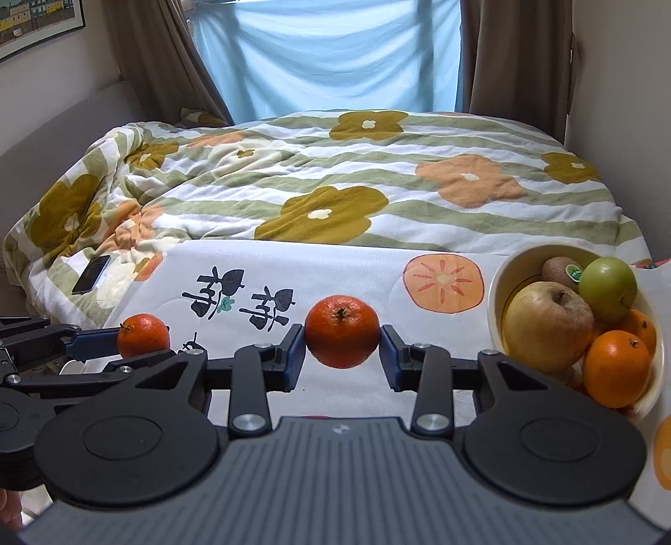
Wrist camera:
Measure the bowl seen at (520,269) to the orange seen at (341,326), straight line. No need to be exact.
220mm.

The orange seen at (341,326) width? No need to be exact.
32mm.

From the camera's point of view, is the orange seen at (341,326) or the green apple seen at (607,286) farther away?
The green apple.

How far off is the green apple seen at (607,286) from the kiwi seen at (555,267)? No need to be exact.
69mm.

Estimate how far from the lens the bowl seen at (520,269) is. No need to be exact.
263mm.

